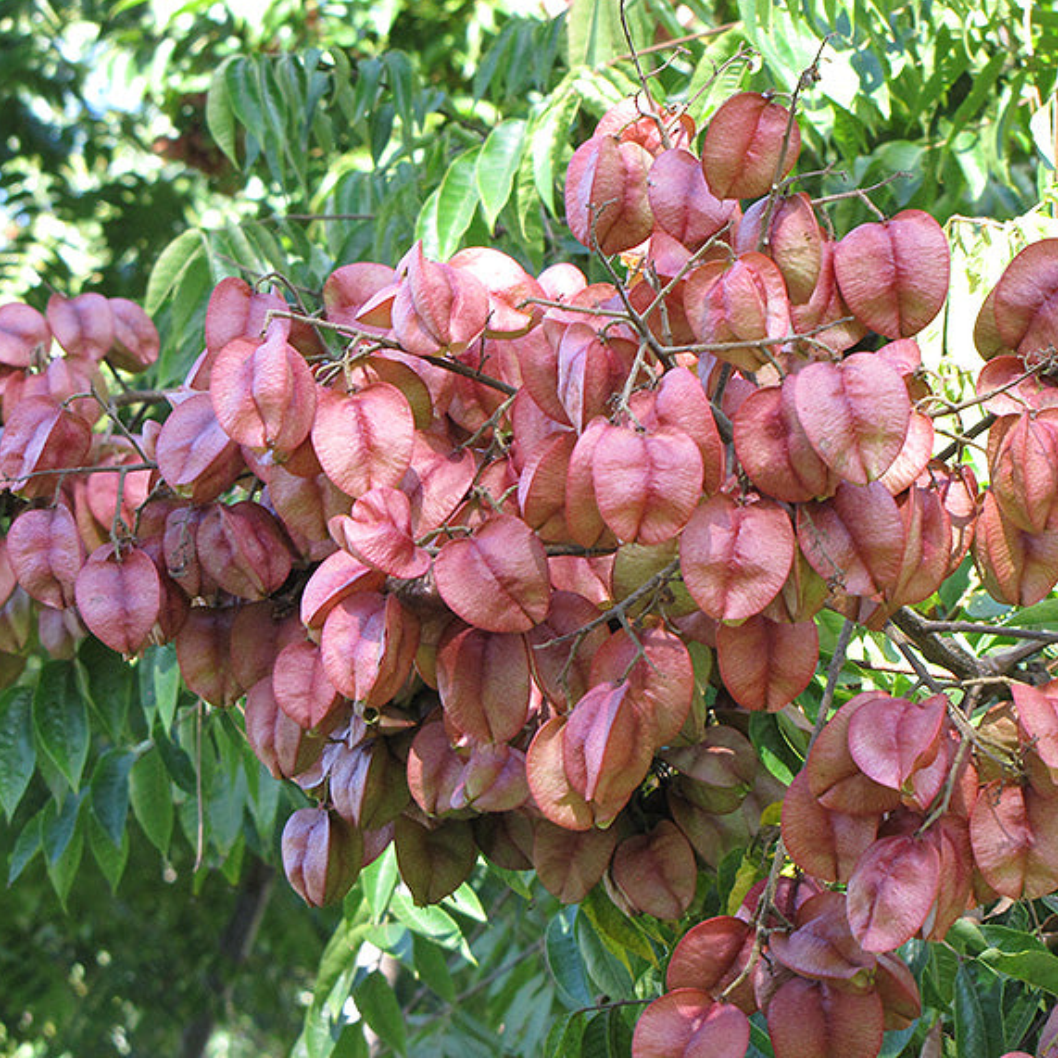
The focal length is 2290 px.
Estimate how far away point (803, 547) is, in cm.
82.9
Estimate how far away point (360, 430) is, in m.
0.864
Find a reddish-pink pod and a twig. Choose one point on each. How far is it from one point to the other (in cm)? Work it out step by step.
Reddish-pink pod: at (894, 273), depth ~ 86.4 cm
Twig: at (395, 347), depth ~ 90.0 cm
Offset across the image ~ 19.0 cm
Depth offset = 90.0 - 86.4 = 3.6 cm
Total distance = sqrt(offset across the image**2 + depth offset**2) = sqrt(19.0**2 + 3.6**2) = 19.3 cm
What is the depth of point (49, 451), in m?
1.094
